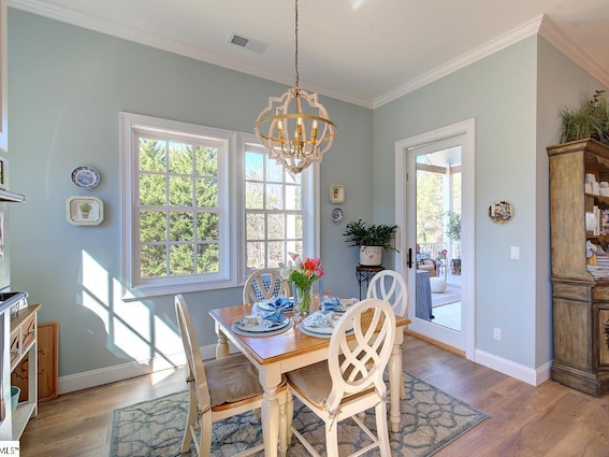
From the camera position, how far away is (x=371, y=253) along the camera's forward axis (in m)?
3.77

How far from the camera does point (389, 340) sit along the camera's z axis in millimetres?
1576

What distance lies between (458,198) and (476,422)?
2.17 m

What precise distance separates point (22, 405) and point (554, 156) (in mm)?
4485

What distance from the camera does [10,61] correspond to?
2352mm

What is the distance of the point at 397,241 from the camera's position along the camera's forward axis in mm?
3899

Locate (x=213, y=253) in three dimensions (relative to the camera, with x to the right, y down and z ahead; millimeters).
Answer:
(-975, 264, 3279)

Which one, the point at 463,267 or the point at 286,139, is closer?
the point at 286,139

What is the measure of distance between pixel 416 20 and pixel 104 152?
2.92m

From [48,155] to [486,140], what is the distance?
3861 mm

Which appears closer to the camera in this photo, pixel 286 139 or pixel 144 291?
pixel 286 139

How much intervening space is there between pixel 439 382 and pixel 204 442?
2027 mm

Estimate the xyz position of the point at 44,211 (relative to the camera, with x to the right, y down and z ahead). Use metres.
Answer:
(-2.07, -0.14, 2.48)

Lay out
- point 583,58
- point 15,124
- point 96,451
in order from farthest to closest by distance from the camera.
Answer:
point 583,58 > point 15,124 > point 96,451

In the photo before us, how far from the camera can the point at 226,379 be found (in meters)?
1.77

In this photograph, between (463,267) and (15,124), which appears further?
(463,267)

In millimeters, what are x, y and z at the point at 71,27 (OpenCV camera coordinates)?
(-1919, -1658, 2555)

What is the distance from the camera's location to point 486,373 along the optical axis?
2.76 meters

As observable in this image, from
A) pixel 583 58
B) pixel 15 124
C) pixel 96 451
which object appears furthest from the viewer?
pixel 583 58

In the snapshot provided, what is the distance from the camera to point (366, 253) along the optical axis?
149 inches

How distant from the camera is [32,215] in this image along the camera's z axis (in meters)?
2.44

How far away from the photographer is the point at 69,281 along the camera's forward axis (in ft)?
8.43

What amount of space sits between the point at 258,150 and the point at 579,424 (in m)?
3.62
